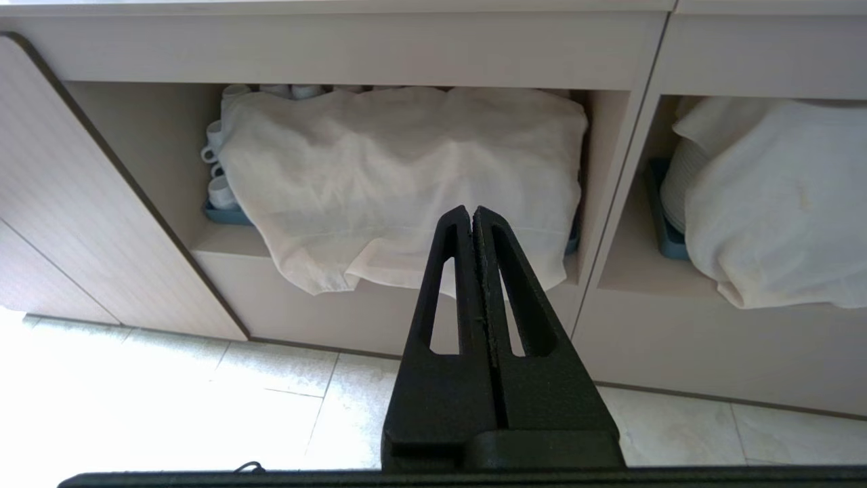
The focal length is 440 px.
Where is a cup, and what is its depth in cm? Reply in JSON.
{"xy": [208, 151], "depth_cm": 95.1}
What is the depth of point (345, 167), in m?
0.821
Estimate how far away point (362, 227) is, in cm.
88.3
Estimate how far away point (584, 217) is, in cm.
77.1
